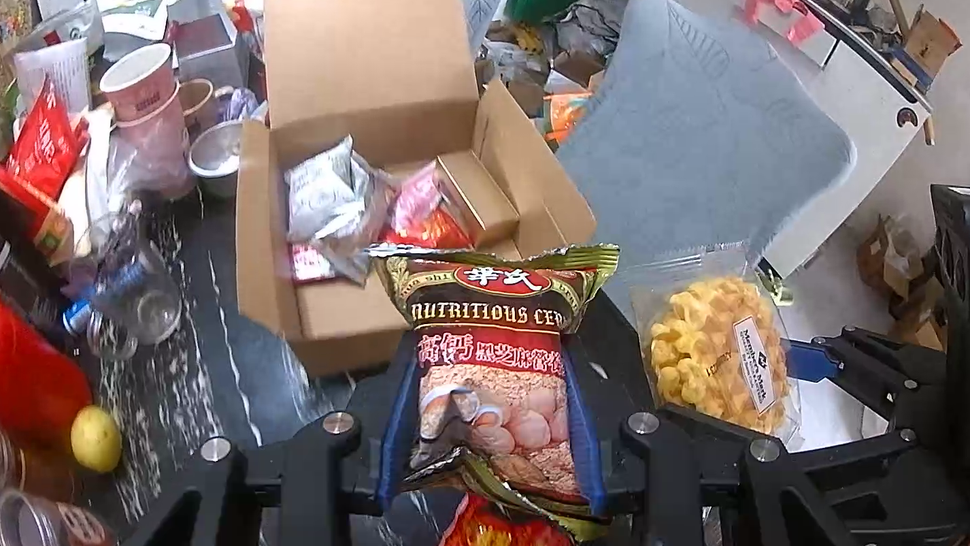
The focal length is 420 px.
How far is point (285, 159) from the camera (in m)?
0.408
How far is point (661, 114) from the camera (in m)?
0.614
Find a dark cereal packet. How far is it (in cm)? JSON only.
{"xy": [489, 319], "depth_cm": 10.7}
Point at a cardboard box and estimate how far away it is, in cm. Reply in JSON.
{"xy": [486, 212], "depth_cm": 40.5}
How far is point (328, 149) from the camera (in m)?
0.424
